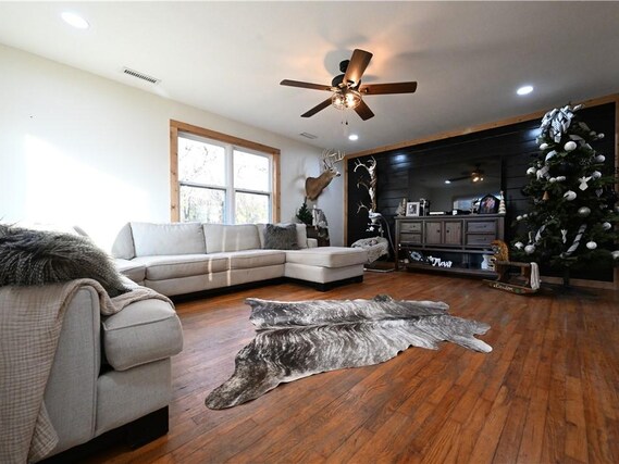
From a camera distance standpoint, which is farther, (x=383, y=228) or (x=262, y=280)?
(x=383, y=228)

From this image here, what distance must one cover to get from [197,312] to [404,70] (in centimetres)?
329

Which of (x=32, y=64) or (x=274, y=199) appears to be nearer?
(x=32, y=64)

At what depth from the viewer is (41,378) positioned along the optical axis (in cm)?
79

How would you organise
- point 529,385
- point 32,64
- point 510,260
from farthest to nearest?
point 510,260
point 32,64
point 529,385

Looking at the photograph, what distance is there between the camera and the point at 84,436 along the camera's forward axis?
34.6 inches

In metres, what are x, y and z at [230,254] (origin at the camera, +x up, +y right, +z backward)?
(-0.28, -0.95, -3.29)

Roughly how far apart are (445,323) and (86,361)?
2.25m

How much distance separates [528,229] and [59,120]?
19.8 ft

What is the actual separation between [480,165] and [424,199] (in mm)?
1038

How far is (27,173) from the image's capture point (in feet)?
9.31

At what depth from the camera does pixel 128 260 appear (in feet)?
9.74

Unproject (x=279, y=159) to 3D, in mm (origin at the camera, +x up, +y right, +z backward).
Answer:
(1373, -545, -5004)

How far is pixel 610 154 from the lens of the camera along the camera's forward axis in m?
3.21

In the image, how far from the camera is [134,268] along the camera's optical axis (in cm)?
256

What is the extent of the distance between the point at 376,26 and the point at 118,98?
313 centimetres

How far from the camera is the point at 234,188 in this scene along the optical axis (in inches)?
177

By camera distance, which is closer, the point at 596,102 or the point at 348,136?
the point at 596,102

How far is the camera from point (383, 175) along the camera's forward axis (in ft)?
18.6

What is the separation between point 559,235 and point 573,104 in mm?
1938

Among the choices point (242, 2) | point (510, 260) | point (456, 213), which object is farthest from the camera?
point (456, 213)

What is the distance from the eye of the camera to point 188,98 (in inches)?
145

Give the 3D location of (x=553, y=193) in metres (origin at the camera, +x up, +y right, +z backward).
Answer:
(0.47, 3.00, -3.05)
